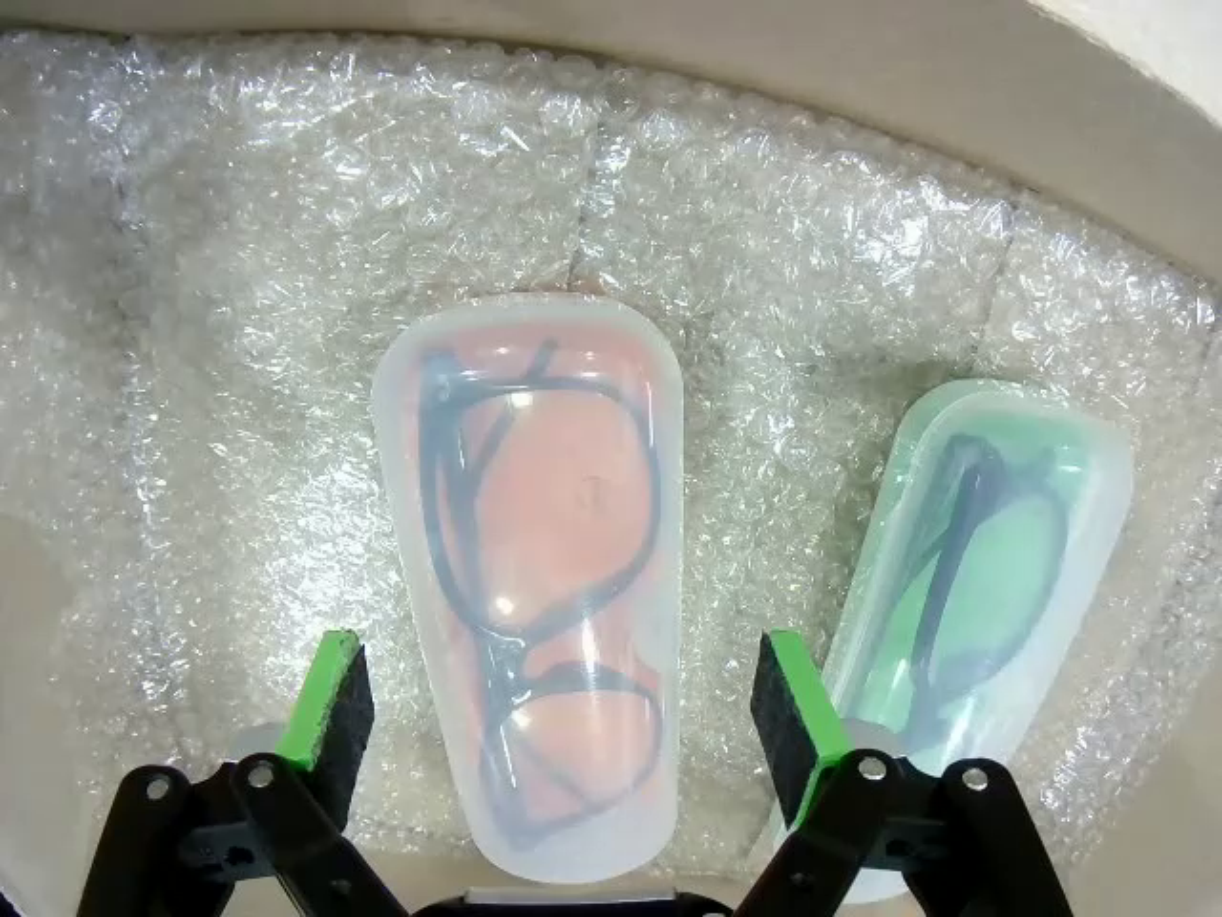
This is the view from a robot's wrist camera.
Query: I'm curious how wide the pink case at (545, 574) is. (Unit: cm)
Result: 6.9
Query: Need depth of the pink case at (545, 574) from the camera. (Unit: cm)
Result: 16.3
